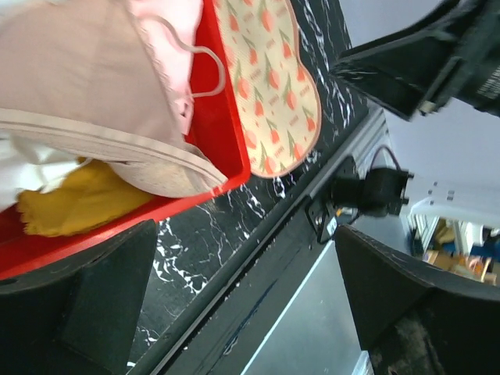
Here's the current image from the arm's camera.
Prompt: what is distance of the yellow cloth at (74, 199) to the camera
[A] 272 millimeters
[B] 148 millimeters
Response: A

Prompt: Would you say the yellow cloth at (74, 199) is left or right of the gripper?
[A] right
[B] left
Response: B

